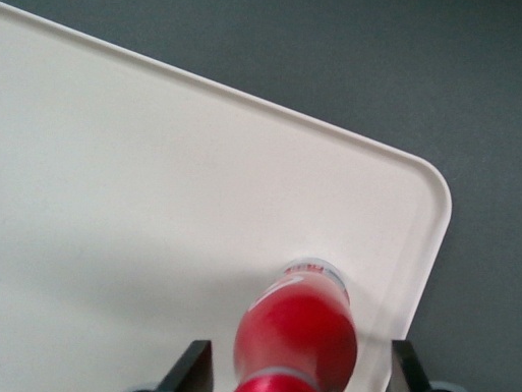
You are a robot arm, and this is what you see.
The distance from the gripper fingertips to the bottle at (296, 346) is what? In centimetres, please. About 1.6 centimetres.
